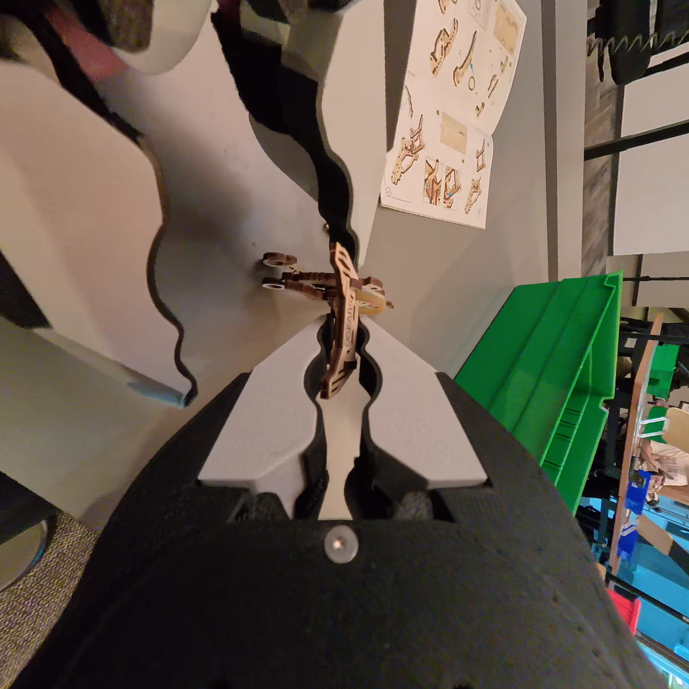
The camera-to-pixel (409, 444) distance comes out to three inches.
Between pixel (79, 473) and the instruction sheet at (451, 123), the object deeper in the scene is the instruction sheet at (451, 123).
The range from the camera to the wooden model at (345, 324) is four inches.
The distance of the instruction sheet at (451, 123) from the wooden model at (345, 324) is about nine inches.
